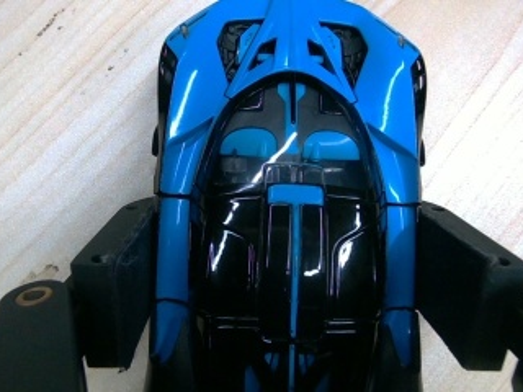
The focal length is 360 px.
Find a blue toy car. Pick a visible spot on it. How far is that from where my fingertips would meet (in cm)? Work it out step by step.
Where the fingertips would meet: at (278, 219), depth ≈ 11.4 cm
Blue toy car: at (288, 149), depth ≈ 7.7 cm
Ahead = object depth - fingertip depth = 7.7 - 11.4 = -3.7 cm
Right of the fingertips ≈ -0.1 cm
Down from the fingertips ≈ -1.8 cm
Distance = sqrt(ahead^2 + right^2 + down^2) = sqrt((-3.7)^2 + (-0.1)^2 + (-1.8)^2) = 4.1 cm
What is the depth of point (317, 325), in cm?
6.8
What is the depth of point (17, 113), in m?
0.114
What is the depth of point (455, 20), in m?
0.114
